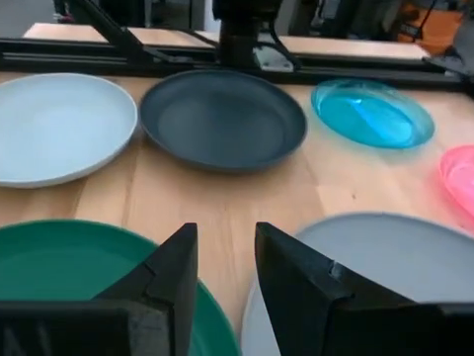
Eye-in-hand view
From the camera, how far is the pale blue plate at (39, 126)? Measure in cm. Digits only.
37.0
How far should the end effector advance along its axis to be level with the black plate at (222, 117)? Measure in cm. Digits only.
30.2
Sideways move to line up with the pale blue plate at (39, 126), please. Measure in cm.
left by 19.1
